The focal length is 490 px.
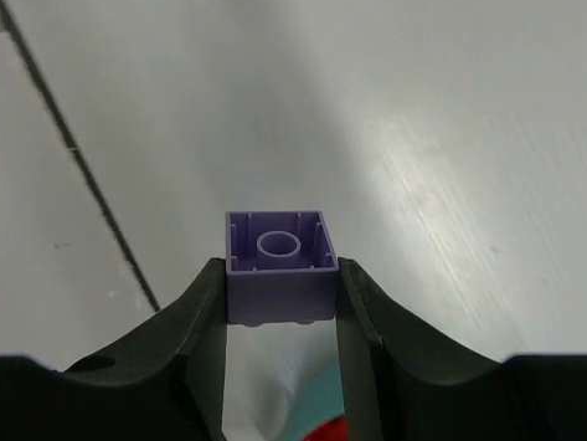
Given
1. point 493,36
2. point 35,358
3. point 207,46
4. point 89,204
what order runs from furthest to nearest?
point 35,358, point 89,204, point 207,46, point 493,36

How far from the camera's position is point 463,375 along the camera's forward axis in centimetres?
6.5

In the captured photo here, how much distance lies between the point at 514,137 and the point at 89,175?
0.990ft

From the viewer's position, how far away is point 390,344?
0.083 meters

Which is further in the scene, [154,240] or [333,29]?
[154,240]

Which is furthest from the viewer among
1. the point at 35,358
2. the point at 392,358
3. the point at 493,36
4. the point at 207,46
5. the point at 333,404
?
the point at 35,358

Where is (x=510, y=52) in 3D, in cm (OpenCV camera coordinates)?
(14.3, -11.0, 31.5)

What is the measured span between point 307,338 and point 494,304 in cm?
13.4

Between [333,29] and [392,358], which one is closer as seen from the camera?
[392,358]

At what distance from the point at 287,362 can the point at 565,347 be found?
195mm

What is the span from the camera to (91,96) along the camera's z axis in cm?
35.0

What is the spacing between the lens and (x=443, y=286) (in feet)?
1.126

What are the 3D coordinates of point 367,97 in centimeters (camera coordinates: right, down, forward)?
(5.1, -8.4, 32.9)

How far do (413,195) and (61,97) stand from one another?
0.868 feet

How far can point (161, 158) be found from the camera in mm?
352

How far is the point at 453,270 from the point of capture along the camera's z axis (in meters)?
0.341

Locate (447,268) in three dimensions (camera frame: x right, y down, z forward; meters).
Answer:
(0.107, 0.033, 0.341)

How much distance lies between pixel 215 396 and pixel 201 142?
0.850ft

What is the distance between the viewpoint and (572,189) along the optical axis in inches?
12.73

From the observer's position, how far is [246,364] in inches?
14.53

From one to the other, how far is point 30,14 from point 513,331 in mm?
413

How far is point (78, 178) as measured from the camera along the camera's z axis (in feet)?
1.169

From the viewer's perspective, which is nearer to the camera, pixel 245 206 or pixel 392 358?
pixel 392 358
